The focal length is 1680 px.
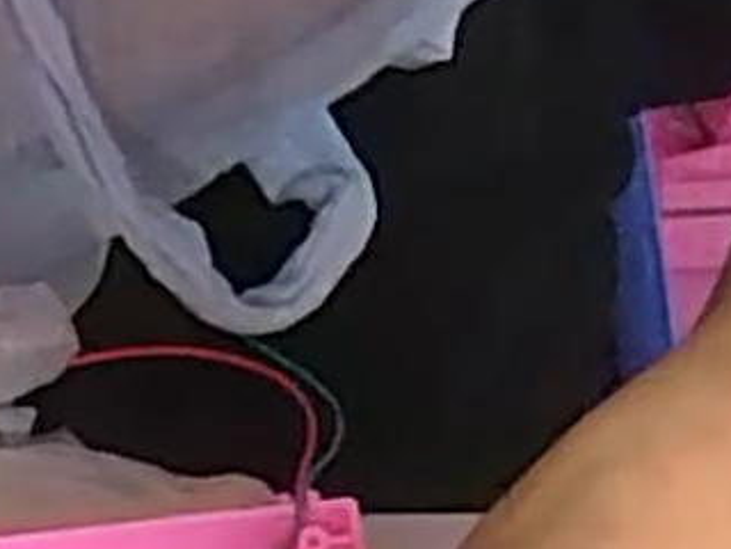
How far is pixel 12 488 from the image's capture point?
252 mm

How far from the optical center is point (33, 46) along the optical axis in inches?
9.74

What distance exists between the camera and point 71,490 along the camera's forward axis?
0.252m

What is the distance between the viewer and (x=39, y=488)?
252mm

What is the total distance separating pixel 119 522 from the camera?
9.70 inches

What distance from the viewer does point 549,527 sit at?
17.9 centimetres

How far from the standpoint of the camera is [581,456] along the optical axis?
186 mm

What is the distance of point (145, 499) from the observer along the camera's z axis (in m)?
0.250

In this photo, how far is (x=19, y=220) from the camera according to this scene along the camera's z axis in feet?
1.103
